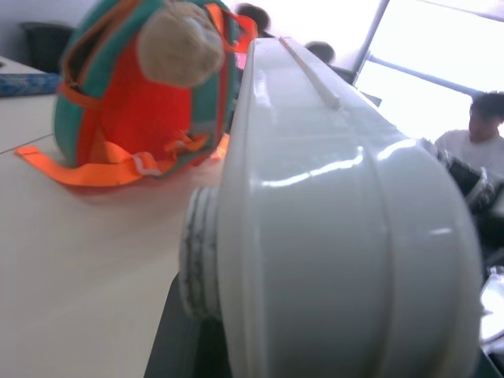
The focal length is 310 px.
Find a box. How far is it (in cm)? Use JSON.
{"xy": [331, 237], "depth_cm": 5.1}
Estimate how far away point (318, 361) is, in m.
0.051
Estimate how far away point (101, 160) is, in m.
0.350
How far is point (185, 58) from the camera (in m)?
0.282
